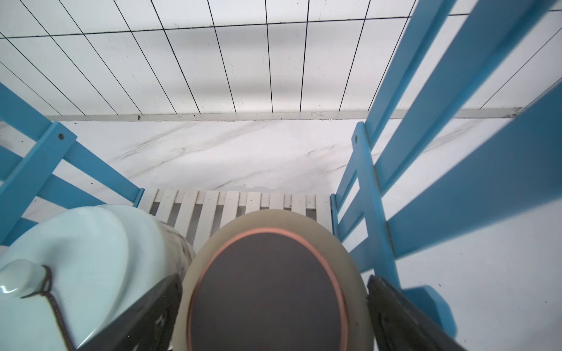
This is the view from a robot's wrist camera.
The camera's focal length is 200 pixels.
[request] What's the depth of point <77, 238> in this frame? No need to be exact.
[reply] 138 mm
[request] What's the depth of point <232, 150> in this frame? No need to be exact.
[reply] 346 mm
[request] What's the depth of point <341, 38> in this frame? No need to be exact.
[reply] 293 mm
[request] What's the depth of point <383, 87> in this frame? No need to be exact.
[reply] 126 mm
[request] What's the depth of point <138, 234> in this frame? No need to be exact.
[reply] 148 mm
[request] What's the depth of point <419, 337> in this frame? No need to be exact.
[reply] 64 mm
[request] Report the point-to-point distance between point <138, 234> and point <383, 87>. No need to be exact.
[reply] 198 mm
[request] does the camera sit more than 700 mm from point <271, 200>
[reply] Nope
